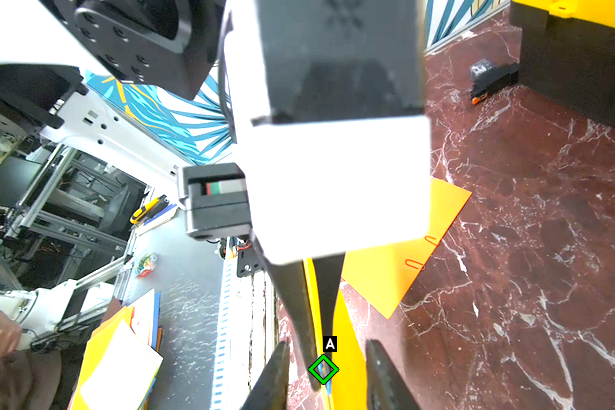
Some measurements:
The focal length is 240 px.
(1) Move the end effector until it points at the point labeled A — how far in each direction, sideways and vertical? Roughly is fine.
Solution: Left by 0 cm and down by 3 cm
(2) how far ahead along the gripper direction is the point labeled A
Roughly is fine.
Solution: ~1 cm
